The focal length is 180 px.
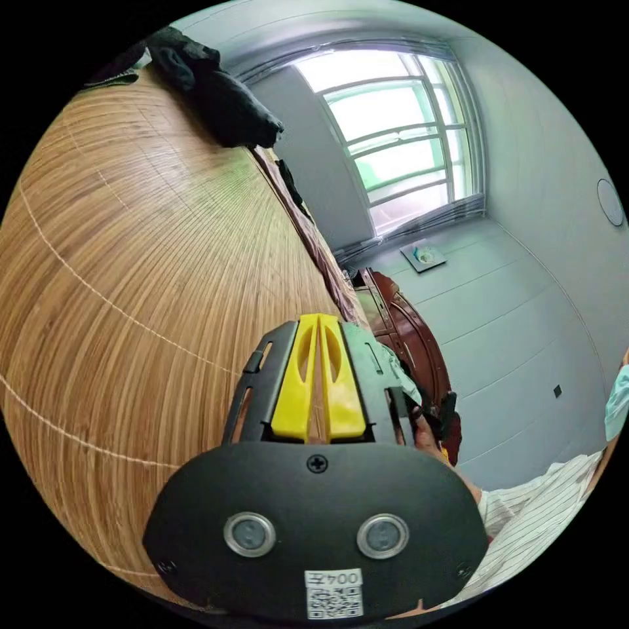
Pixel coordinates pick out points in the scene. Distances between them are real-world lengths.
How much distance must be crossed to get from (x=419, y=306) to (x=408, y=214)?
1671mm

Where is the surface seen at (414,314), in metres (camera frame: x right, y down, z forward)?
(1.147, -0.077, 1.994)

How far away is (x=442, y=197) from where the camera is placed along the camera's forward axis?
2.29m

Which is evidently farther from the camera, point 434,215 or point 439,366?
point 434,215

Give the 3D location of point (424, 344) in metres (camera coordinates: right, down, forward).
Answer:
(1.131, 0.246, 1.731)

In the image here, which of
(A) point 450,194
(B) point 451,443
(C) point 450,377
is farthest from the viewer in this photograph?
(A) point 450,194

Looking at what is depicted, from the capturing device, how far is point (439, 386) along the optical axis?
1.46m

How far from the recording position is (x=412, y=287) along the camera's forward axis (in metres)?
2.29

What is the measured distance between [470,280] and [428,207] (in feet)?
4.86

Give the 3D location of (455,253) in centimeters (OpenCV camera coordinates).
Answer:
(214.3, -104.1, 225.9)

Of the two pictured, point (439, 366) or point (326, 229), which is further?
point (326, 229)

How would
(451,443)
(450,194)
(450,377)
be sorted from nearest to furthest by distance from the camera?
1. (451,443)
2. (450,377)
3. (450,194)

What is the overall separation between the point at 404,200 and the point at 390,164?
62.0 cm

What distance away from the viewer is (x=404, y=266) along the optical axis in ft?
8.38

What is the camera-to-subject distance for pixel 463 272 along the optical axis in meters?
2.04

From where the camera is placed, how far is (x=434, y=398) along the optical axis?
1.42 meters

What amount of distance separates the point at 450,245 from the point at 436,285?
3.163 feet

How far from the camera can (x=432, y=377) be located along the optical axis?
152.9 centimetres

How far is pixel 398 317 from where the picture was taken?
204.6 centimetres

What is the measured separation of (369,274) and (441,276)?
104.7 cm

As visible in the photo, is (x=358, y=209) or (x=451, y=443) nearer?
(x=451, y=443)

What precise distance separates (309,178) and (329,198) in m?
0.38

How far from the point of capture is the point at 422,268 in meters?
2.37
